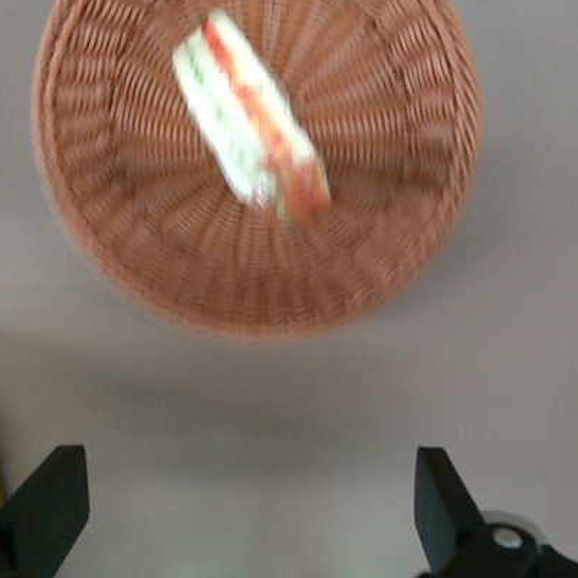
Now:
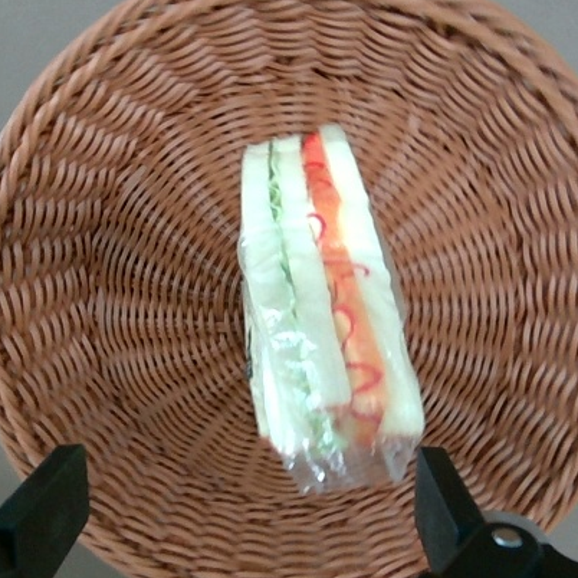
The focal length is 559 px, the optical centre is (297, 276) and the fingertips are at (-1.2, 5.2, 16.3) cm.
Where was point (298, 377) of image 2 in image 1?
[238, 156]
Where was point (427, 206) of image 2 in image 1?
[302, 29]
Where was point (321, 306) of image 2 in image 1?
[241, 118]
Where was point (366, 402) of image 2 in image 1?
[278, 151]
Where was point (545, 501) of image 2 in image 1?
[452, 180]
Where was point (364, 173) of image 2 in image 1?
[249, 28]
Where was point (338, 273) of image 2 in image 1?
[245, 95]
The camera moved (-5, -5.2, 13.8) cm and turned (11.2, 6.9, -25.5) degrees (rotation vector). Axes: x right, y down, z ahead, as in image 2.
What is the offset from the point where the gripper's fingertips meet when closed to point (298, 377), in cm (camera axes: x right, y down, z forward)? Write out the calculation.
In image 1: (238, 156)
Lens distortion: small
Without the rotation = (238, 156) rotated by (-11.2, -6.9, 25.5) degrees = (207, 235)
Shift in y = 235 − 377 = -142 px
Pixels from centre = 235 − 276 = -41 px
Depth = (focal length × move down − pixels from centre × move ahead) / shift = (559 × (-5.2) − (-41) × 13.8) / (-142) = (-2906.8 − (-565.8)) / (-142) = -2341 / (-142) = 16.5 cm
Right of the camera = (x − centre x) × depth / focal length = (298 − 297) × 16.5 / 559 = 0.0 cm
Down from the camera = (y − centre y) × depth / focal length = (377 − 276) × 16.5 / 559 = 3.0 cm
Offset = (right, down, depth) − fingertips = (0.0, 3.0, 16.5) − (-1.2, 5.2, 16.3) = (1.2, -2.2, 0.2) cm
Between the fingers? no
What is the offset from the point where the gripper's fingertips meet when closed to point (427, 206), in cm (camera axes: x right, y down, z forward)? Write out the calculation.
In image 1: (302, 29)
Lens distortion: small
Without the rotation = (302, 29) rotated by (-11.2, -6.9, 25.5) degrees = (314, 158)
Shift in x = 314 − 427 = -113 px
Pixels from centre = 314 − 297 = 17 px
Depth = (focal length × move right − pixels from centre × move ahead) / shift = (559 × (-5) − 17 × 13.8) / (-113) = (-2795 − 234.6) / (-113) = -3029.6 / (-113) = 26.8 cm
Right of the camera = (x − centre x) × depth / focal length = (427 − 297) × 26.8 / 559 = 6.2 cm
Down from the camera = (y − centre y) × depth / focal length = (206 − 276) × 26.8 / 559 = -3.4 cm
Offset = (right, down, depth) − fingertips = (6.2, -3.4, 26.8) − (-1.2, 5.2, 16.3) = (7.4, -8.6, 10.5) cm
Between the fingers? no
